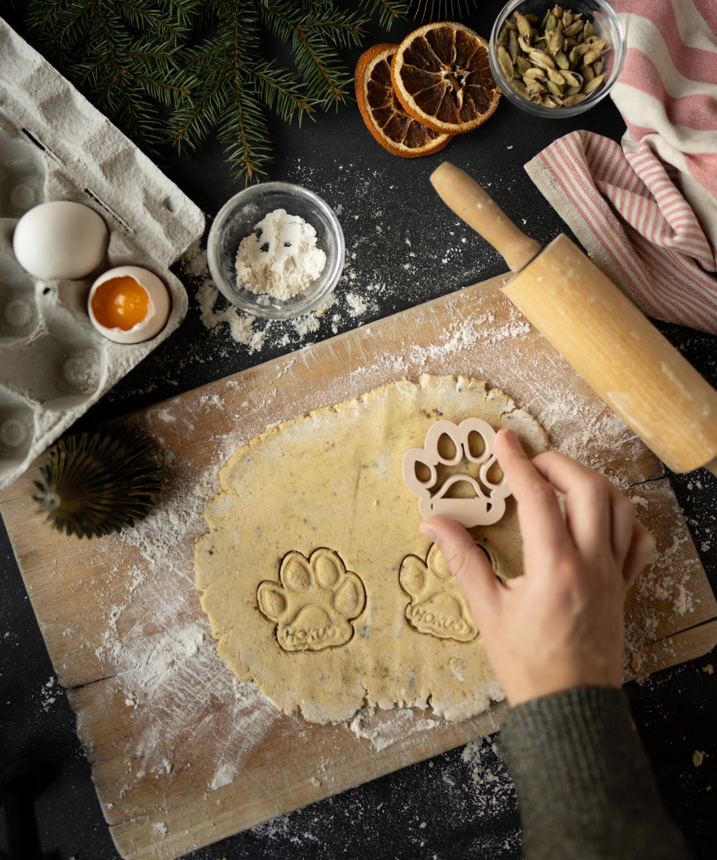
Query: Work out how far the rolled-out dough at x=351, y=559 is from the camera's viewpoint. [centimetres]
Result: 50.1 centimetres
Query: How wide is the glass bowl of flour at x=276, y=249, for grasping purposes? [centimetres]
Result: 8.7 centimetres
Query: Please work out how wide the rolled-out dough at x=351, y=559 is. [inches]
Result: 8.5 inches
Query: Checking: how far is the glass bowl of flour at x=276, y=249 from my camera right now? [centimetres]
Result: 51.2 centimetres
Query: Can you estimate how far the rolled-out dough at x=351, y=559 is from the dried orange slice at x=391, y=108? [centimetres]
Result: 28.6 centimetres
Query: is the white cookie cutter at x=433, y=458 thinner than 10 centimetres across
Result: yes
